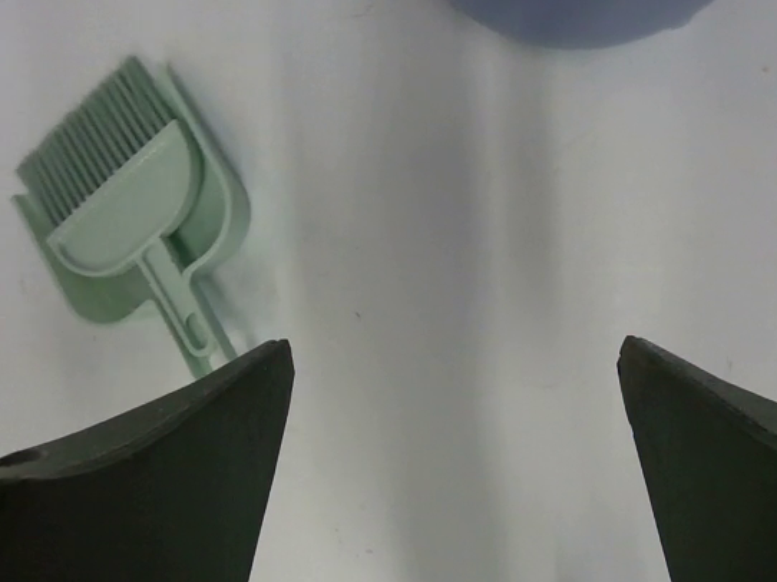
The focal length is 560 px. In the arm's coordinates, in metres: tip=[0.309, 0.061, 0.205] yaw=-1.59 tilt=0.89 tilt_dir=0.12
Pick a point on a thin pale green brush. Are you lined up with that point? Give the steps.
Thin pale green brush: at (113, 177)
Where the gripper would land if it went straight down: (512, 313)
Gap right in the picture ≈ -0.260 m
Gap up in the picture ≈ 0.089 m
Picture right, in the arm's axes = (cos(yaw), sin(yaw)) = (cos(-1.59), sin(-1.59)) = (-0.019, -1.000)
Picture up, in the arm's axes = (-sin(yaw), cos(yaw)) = (1.000, -0.019)
Move = gap right * picture right + gap up * picture up = -0.260 * (-0.019, -1.000) + 0.089 * (1.000, -0.019) = (0.094, 0.258) m
Target = tip + move = (0.309, 0.061) + (0.094, 0.258) = (0.403, 0.319) m
Length of the move = sqrt(0.094^2 + 0.258^2) = 0.275 m
Lined up (within 0.02 m)? 0.275 >= 0.02, so no
